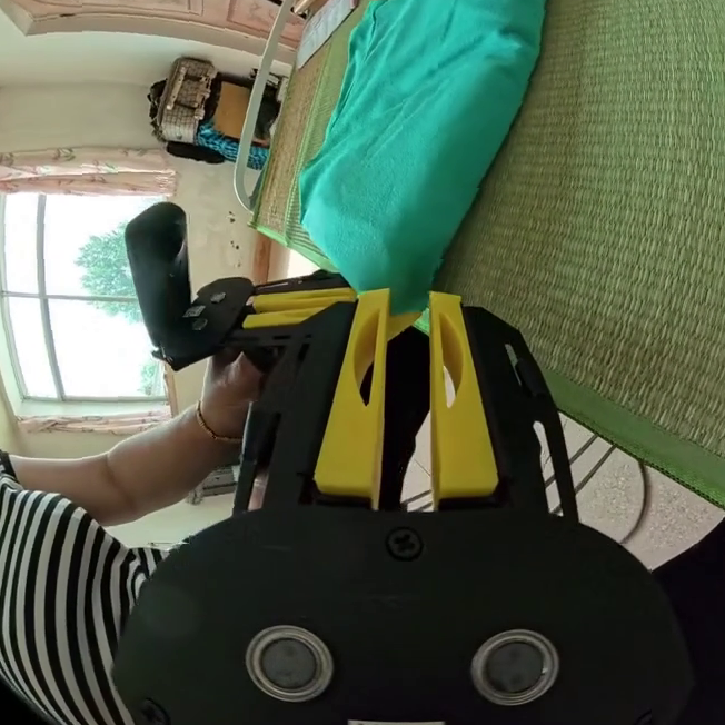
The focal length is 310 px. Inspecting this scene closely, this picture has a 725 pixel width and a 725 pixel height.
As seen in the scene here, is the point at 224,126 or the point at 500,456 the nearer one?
the point at 500,456

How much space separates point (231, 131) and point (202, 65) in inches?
19.00

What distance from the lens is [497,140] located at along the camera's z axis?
0.129 meters

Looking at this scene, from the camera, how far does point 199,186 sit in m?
2.073

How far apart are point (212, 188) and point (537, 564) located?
2.818m

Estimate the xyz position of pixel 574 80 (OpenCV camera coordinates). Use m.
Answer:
(0.105, -0.139, 0.088)

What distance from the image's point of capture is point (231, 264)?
253.8 centimetres

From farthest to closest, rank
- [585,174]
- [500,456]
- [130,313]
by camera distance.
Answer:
[130,313]
[585,174]
[500,456]

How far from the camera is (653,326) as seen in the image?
0.084m

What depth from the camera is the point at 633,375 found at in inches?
3.65

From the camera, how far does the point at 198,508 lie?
2740 millimetres

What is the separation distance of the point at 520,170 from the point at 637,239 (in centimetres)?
7.4

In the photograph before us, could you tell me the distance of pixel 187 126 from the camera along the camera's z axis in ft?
4.436

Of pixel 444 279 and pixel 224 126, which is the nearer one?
pixel 444 279

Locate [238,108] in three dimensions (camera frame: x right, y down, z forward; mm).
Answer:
(-863, -1544, 1468)

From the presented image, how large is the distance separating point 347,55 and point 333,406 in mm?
492

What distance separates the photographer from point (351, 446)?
7.2 cm

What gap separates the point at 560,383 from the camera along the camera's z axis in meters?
0.122

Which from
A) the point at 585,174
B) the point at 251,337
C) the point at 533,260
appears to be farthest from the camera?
the point at 251,337

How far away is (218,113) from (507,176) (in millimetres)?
2145

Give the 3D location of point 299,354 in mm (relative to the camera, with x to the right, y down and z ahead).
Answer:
(-19, -2, 94)
